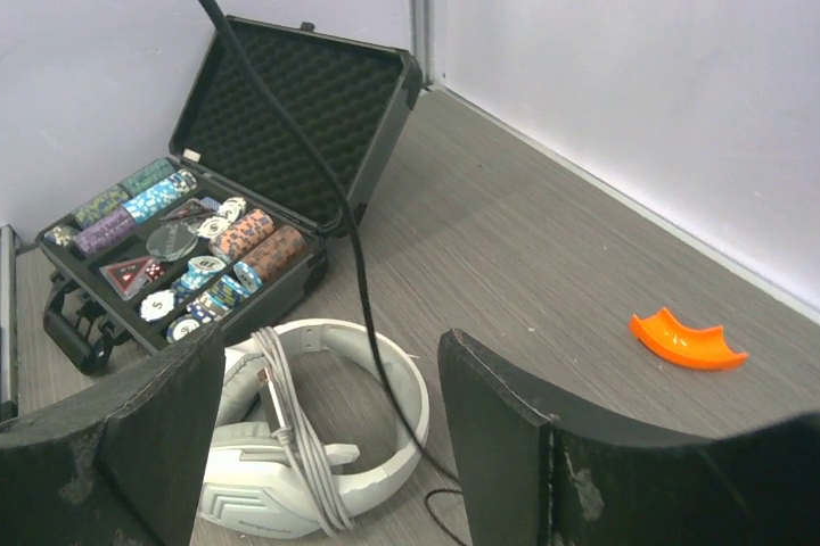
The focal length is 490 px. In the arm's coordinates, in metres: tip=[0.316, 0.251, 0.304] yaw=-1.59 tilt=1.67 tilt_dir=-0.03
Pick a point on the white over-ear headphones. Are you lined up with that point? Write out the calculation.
White over-ear headphones: pixel (255, 495)
Going straight down, the gripper lands: below the image
Error right in the image ~ -0.074 m
Error up in the image ~ 0.040 m
Image right, in the arm's axes = (cos(yaw), sin(yaw)) = (cos(-1.59), sin(-1.59)) = (-0.019, -1.000)
Image up, in the arm's axes = (-sin(yaw), cos(yaw)) = (1.000, -0.019)
Move = error right * image right + error up * image up = -0.074 * (-0.019, -1.000) + 0.040 * (1.000, -0.019) = (0.041, 0.073) m
Goal = tip + move = (0.316, 0.251) + (0.041, 0.073) = (0.357, 0.324) m
Distance to move = sqrt(0.041**2 + 0.073**2) = 0.084 m
Lined up (within 0.02 m)? 0.084 >= 0.02, so no
